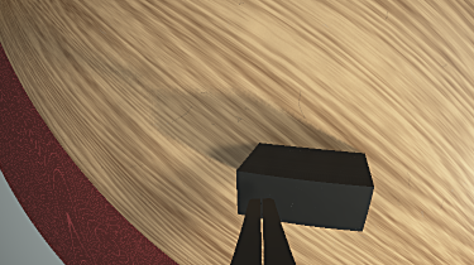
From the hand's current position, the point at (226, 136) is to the left.
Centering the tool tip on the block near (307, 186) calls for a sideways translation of 2.8 cm right.
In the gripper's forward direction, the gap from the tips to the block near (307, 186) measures 1.3 cm.
